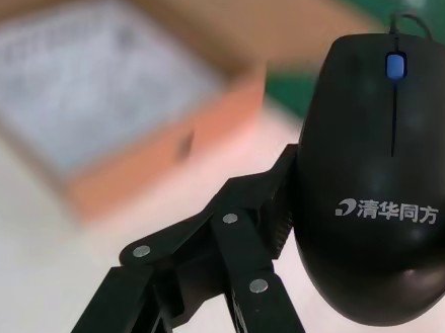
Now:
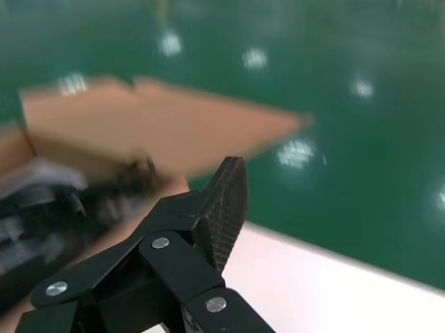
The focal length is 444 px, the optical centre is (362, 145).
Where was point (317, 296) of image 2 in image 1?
hidden
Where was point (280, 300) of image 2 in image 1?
hidden
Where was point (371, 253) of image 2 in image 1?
hidden
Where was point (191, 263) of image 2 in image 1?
on the gripper
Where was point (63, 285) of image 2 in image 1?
on the gripper
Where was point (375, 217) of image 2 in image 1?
hidden
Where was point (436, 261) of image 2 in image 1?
hidden
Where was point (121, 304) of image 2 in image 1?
on the gripper
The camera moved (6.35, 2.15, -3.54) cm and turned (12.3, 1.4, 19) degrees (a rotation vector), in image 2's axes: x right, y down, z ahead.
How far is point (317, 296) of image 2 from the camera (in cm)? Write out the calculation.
In image 1: hidden, so can't triangulate
Depth by eye ~ 36.6 cm
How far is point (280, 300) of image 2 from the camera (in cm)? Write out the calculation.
In image 1: hidden, so can't triangulate
Depth by eye ~ 36.0 cm
